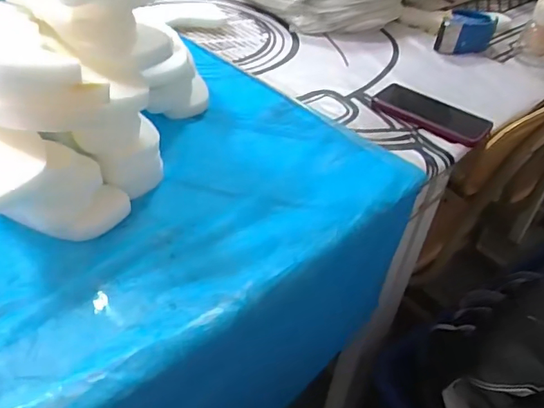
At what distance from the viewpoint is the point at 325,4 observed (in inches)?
34.90

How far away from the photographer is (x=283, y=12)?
3.013ft

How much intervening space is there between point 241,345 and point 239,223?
4.73 inches

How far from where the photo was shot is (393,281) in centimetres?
77.2

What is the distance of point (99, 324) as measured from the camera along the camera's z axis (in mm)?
403

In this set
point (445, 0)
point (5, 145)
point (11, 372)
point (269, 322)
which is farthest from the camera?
point (445, 0)

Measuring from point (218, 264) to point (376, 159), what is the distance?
25.7 centimetres

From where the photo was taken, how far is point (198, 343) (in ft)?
1.35

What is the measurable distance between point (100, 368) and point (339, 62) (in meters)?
0.61

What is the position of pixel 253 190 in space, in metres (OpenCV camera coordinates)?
(-0.020, -0.014, 0.549)

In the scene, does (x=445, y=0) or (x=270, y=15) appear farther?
(x=445, y=0)

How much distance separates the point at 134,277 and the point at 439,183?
0.43m

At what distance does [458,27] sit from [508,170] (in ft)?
0.95

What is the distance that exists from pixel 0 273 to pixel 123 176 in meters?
0.14

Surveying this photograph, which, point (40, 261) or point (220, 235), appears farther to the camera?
point (220, 235)

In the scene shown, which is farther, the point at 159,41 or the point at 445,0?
the point at 445,0

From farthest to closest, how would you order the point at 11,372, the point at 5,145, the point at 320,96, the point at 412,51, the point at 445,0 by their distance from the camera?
1. the point at 445,0
2. the point at 412,51
3. the point at 320,96
4. the point at 5,145
5. the point at 11,372

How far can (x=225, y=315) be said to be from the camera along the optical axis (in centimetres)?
42.5

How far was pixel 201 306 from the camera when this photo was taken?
42.6 centimetres

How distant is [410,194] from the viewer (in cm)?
58.0

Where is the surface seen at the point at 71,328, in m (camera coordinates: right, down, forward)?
(-0.158, 0.098, 0.398)

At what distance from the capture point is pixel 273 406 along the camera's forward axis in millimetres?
595

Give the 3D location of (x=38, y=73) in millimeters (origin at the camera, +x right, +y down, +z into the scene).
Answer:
(-179, -100, 390)
